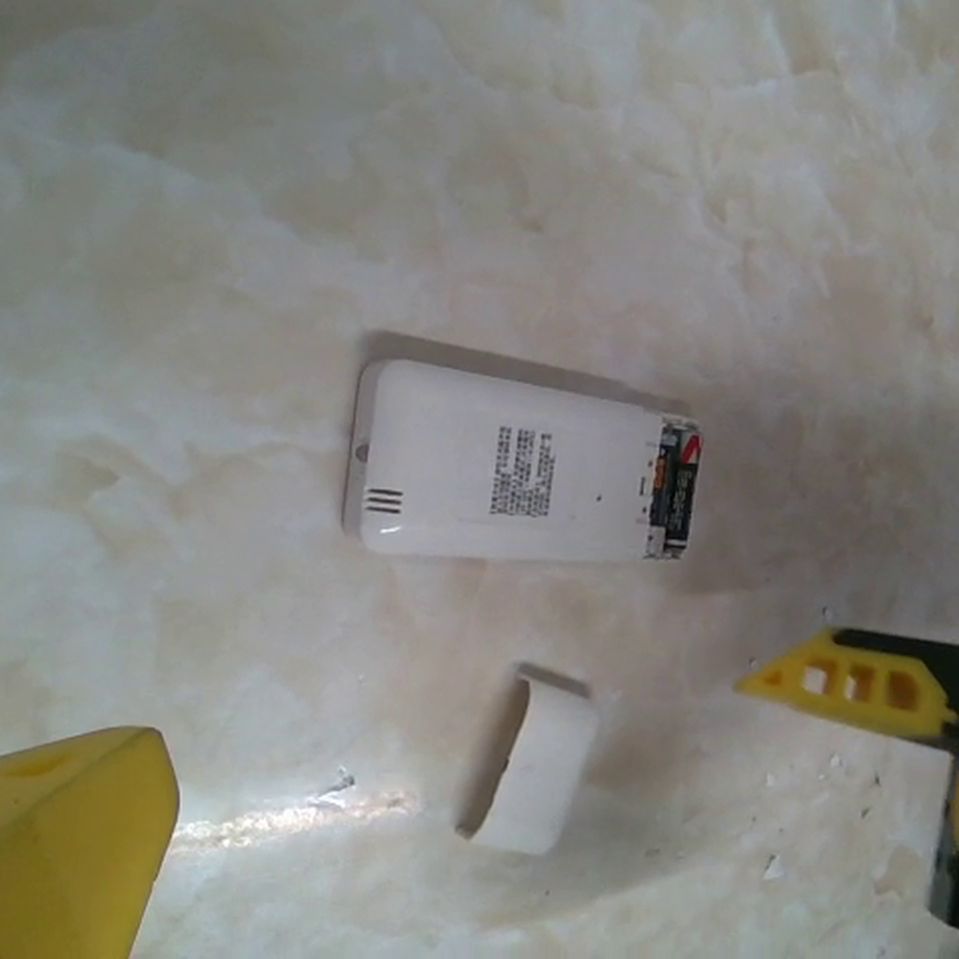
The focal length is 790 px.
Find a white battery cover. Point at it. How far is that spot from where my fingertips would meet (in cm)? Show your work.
Where the fingertips would meet: pixel (564, 773), depth: about 9.4 cm
White battery cover: pixel (532, 758), depth: about 25.9 cm
Forward = object depth - fingertip depth = 25.9 - 9.4 = 16.5 cm
Right of the fingertips: about -0.9 cm
Down from the fingertips: about 5.5 cm
Total distance = sqrt(forward^2 + right^2 + down^2) = sqrt(16.5^2 + (-0.9)^2 + 5.5^2) = 17.4 cm
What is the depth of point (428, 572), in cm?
23.7
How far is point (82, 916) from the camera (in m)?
0.08
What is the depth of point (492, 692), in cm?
25.5
